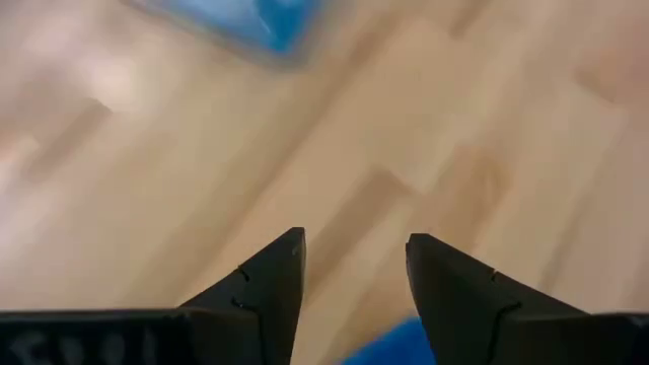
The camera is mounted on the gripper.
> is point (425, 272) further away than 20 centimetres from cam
No.
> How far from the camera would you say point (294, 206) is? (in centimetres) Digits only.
24.2
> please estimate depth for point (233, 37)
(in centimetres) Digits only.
28.5
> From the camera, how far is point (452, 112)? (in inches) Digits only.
10.5
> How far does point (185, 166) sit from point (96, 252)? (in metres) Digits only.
0.085
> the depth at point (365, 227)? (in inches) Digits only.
9.4
